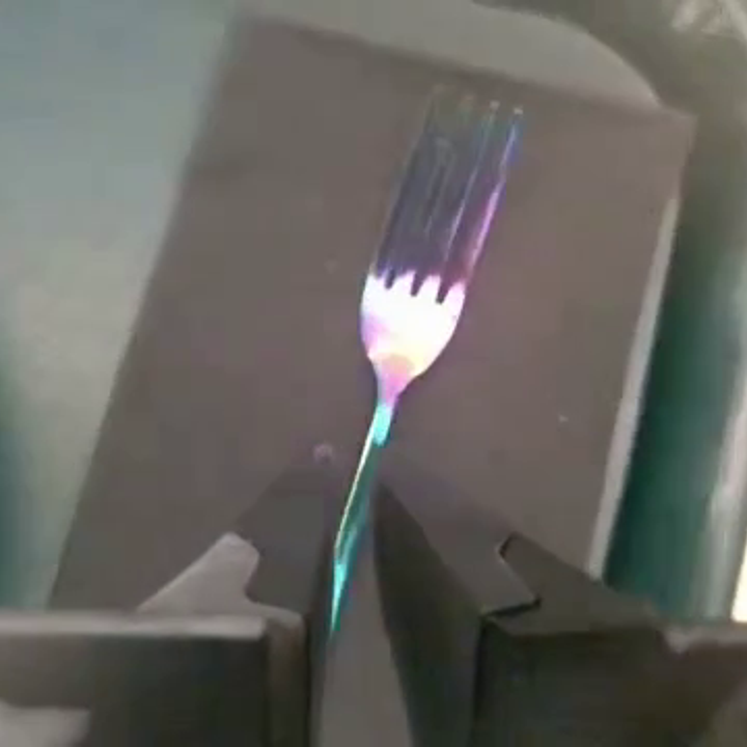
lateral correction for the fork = right
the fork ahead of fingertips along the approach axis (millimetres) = 83
